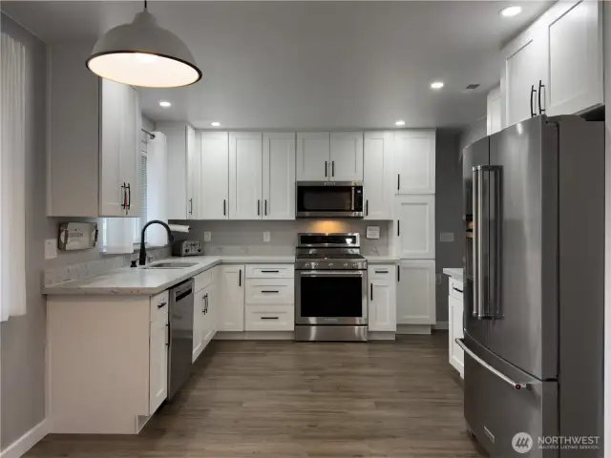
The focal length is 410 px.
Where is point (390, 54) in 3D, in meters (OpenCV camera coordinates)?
(0.57, -1.16, 2.76)

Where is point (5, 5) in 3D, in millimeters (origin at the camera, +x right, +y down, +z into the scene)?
(-1551, -1157, 2135)

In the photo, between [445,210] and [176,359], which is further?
[445,210]

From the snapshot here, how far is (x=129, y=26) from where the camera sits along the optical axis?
1.55 metres

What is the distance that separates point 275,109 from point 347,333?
254 centimetres

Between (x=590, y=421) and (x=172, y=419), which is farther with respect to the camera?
(x=172, y=419)

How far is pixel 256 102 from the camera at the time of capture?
12.6ft

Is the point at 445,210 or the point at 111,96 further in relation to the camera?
the point at 445,210

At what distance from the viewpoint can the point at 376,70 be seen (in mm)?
3020

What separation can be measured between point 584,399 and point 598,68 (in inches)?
56.5

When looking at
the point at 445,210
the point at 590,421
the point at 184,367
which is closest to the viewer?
the point at 590,421

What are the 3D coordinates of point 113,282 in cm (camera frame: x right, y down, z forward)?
(-125, 35, 268)

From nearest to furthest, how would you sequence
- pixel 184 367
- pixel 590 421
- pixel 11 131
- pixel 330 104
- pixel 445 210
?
pixel 590 421 → pixel 11 131 → pixel 184 367 → pixel 330 104 → pixel 445 210

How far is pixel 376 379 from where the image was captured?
11.5 ft

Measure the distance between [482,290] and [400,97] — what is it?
7.12 ft

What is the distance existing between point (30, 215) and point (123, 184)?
64 cm

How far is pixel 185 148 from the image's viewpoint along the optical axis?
4684 millimetres

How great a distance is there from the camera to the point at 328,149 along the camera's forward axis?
4.95 m

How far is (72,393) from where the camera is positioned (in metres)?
2.51

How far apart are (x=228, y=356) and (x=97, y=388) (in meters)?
1.75

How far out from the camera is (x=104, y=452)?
7.73 feet

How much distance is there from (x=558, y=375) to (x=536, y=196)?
787mm

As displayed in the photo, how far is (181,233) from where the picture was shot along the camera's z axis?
205 inches
